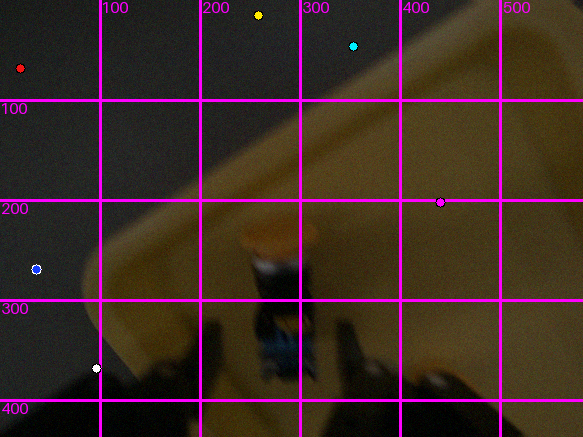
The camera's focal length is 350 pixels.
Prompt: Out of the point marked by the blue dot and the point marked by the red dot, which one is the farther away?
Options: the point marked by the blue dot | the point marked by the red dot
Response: the point marked by the blue dot

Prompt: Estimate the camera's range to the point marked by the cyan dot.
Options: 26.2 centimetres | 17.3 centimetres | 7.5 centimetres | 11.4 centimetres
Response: 17.3 centimetres

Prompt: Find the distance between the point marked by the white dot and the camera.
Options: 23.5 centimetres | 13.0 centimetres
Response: 23.5 centimetres

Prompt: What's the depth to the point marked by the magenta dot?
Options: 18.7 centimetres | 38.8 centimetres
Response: 18.7 centimetres

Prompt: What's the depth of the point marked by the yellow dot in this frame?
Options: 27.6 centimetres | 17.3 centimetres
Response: 17.3 centimetres

